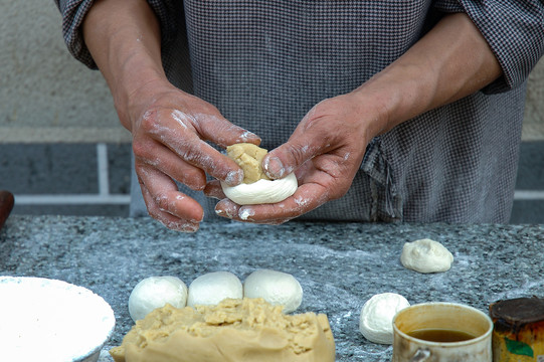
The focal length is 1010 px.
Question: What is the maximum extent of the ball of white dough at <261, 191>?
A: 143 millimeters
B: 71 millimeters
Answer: B: 71 millimeters

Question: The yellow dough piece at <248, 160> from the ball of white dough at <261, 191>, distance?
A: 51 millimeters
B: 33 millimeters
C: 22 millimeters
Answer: B: 33 millimeters

